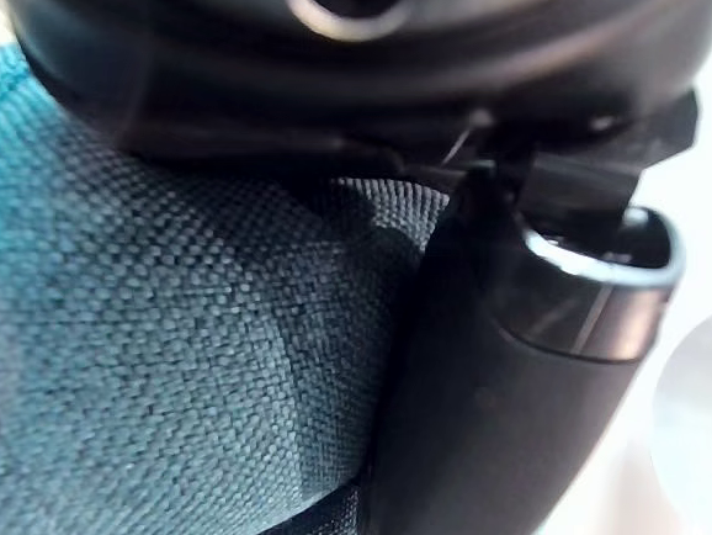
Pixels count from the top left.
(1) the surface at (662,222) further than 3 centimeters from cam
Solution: yes
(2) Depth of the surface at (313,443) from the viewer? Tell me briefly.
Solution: The surface at (313,443) has a depth from the camera of 6.4 centimeters.
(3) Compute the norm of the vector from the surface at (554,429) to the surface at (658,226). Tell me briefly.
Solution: The distance separating the surface at (554,429) and the surface at (658,226) is roughly 3.9 centimeters.
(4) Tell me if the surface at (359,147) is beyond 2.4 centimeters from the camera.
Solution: yes
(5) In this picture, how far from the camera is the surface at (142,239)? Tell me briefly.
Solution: In camera coordinates, the surface at (142,239) has a depth of 5.6 centimeters.
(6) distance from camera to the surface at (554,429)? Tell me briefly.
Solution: Relative to the camera, the surface at (554,429) sits at a depth of 5.8 centimeters.
